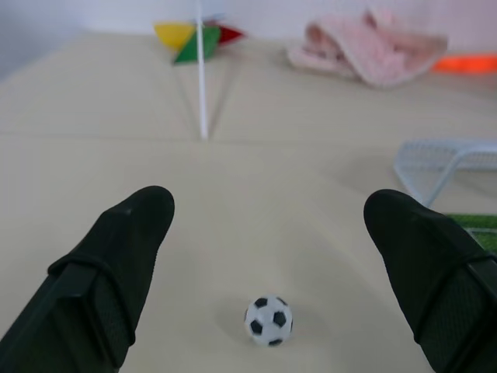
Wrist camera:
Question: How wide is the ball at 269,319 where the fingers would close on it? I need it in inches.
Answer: 0.9 inches

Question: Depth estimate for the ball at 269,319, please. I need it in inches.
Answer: 5.9 inches

